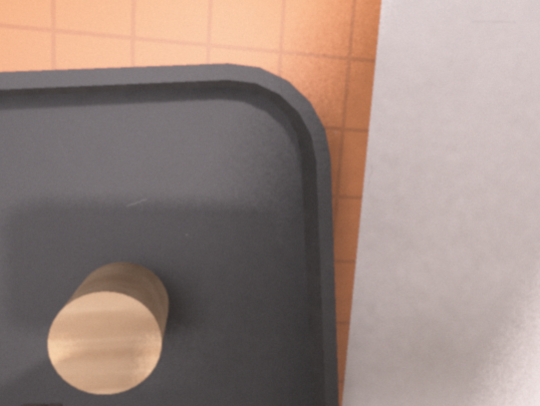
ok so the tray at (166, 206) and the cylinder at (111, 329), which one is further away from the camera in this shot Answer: My answer is the tray.
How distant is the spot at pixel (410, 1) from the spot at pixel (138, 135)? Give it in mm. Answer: I get 108 millimeters.
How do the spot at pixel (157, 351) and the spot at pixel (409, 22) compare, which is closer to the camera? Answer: That would be the spot at pixel (157, 351).
